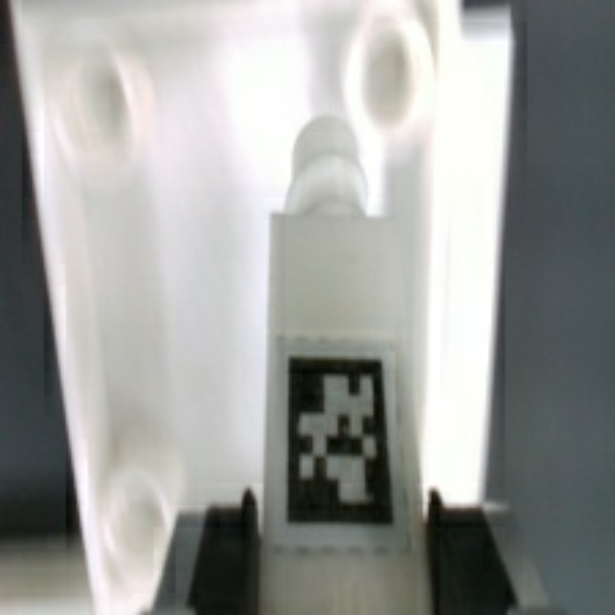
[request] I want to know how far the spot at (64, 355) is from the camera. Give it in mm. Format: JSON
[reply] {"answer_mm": 209}
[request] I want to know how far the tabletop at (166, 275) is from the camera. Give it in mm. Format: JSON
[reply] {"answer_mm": 207}
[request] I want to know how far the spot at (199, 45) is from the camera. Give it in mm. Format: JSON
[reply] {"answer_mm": 189}
